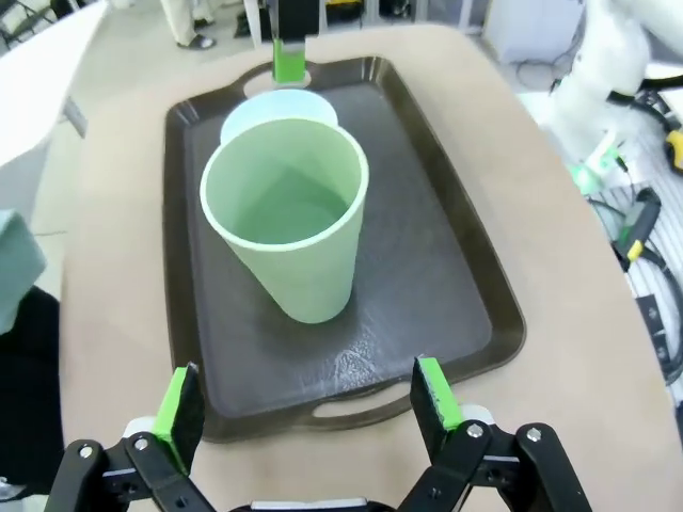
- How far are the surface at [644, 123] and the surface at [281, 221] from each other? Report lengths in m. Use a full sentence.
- The vector from the surface at [644, 123] to the surface at [281, 221] has a length of 0.848 m.
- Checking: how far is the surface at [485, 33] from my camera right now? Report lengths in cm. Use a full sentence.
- The surface at [485, 33] has a depth from the camera of 184.7 cm.
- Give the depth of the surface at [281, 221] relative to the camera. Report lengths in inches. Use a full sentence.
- The surface at [281, 221] has a depth from the camera of 11.4 in.
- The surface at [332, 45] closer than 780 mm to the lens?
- Yep.
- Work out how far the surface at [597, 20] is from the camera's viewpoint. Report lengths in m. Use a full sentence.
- The depth of the surface at [597, 20] is 0.371 m.
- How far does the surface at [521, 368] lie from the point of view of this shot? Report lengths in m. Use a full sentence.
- From the lens, the surface at [521, 368] is about 0.303 m away.
